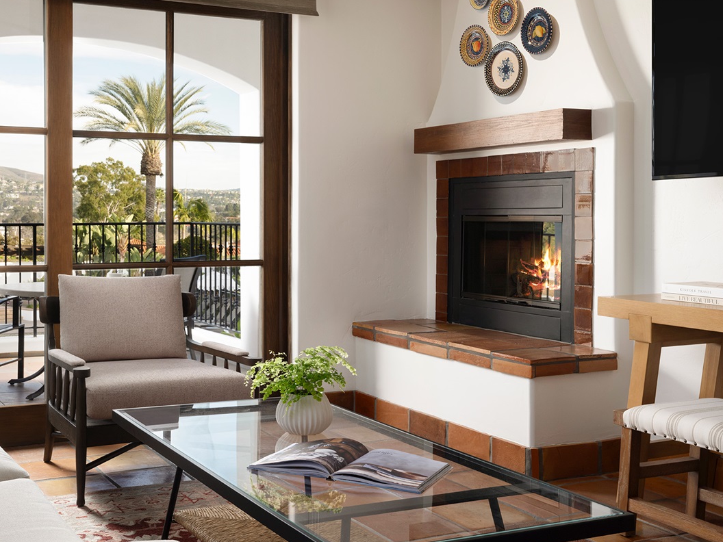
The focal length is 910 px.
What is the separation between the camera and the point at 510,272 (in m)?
4.53

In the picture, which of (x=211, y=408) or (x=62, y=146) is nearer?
(x=211, y=408)

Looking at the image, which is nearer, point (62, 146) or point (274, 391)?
point (274, 391)

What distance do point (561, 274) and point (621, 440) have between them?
3.28 ft

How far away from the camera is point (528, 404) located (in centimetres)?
373

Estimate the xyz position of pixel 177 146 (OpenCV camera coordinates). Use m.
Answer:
(-0.92, -0.62, 4.45)

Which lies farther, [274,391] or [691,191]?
[691,191]

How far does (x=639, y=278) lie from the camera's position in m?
4.04

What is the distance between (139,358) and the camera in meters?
3.79

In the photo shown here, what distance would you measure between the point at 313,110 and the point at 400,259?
94 cm

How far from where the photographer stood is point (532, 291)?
4389 millimetres

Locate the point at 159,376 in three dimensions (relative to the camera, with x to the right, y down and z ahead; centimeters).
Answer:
(-78, 40, 343)

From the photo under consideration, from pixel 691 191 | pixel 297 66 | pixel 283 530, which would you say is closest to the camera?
pixel 283 530

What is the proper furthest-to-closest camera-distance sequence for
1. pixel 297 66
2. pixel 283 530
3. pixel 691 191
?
pixel 297 66 → pixel 691 191 → pixel 283 530

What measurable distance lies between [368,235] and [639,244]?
4.60ft

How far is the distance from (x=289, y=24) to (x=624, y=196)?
1.89 metres

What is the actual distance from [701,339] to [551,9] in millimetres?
1653

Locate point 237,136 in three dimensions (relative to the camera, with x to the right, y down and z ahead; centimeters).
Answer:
(-64, -69, 462)

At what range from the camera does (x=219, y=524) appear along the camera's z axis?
2.68 m

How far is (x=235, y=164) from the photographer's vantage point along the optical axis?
4.64 metres

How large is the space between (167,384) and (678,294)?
1.90 meters

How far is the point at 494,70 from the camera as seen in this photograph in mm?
4496

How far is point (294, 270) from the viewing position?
184 inches
